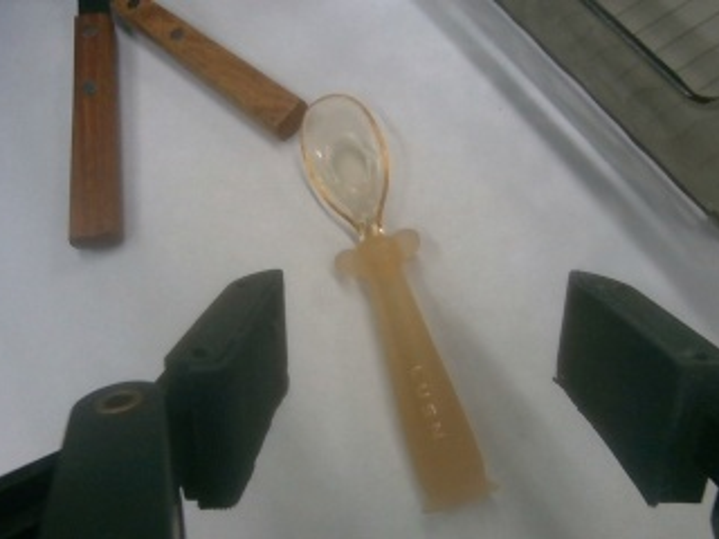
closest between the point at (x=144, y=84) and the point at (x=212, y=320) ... The point at (x=212, y=320)
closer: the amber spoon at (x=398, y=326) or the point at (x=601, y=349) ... The point at (x=601, y=349)
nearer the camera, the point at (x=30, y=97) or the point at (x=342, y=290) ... The point at (x=342, y=290)
